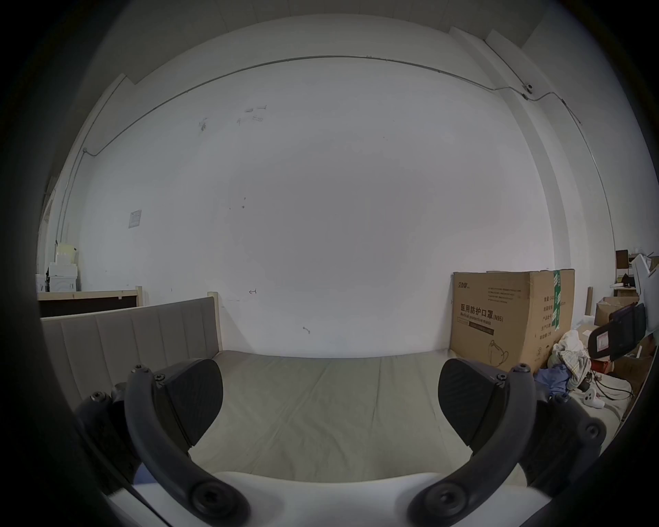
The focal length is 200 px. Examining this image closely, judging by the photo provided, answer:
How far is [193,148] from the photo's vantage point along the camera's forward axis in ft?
3.966

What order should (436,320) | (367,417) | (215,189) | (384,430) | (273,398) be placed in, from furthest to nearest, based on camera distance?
1. (215,189)
2. (436,320)
3. (273,398)
4. (367,417)
5. (384,430)

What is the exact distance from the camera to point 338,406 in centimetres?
59.5

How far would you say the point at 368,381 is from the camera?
2.534ft

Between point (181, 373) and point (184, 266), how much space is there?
4.860 ft

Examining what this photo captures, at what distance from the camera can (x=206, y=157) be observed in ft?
3.925

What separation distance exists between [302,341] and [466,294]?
100.3 centimetres

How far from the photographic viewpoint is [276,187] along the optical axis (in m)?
1.159

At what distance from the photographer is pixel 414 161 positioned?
113.5cm

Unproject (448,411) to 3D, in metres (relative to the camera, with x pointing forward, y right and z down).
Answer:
(0.064, 0.057, 0.071)

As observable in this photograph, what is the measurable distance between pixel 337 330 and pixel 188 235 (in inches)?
48.28

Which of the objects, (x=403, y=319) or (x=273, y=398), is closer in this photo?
(x=273, y=398)

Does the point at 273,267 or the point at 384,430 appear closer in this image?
the point at 384,430

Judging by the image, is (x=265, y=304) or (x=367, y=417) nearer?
(x=367, y=417)

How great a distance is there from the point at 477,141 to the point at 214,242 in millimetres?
2239

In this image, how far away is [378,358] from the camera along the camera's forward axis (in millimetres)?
1039

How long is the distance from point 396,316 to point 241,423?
96.2 cm

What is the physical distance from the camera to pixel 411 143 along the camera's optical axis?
1142mm

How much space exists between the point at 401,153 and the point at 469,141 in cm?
71.4

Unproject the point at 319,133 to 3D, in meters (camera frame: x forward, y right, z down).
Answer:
(1.170, -0.072, -0.919)

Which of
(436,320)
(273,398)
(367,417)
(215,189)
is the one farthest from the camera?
(215,189)

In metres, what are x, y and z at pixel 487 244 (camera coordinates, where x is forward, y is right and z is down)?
(1.089, 1.124, -0.141)

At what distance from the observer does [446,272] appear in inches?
43.12
